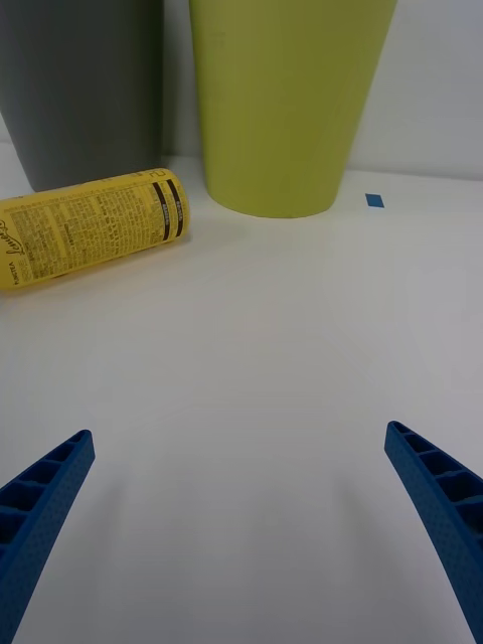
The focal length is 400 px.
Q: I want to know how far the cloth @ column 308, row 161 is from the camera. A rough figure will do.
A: I can't tell, because I don't see any cloth.
Q: Is pixel column 389, row 46 out past 200 mm from the camera?
A: Yes.
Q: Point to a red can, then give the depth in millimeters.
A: I'd need a view that shows the red can, and this one doesn't.
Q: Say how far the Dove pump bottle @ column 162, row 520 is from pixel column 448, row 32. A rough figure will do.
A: This image doesn't seem to have a Dove pump bottle in it.
Q: Point to the yellow bottle.
A: column 92, row 229
Q: In the actual world, pixel column 30, row 461 is how far from pixel column 253, row 401? A rough figure will do.
A: 123 mm.
